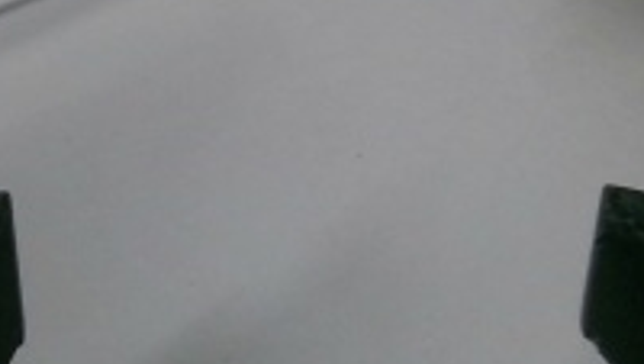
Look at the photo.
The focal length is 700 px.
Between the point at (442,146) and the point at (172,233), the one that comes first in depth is the point at (172,233).
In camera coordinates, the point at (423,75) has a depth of 0.195 m.
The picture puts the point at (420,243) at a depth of 0.164 m.
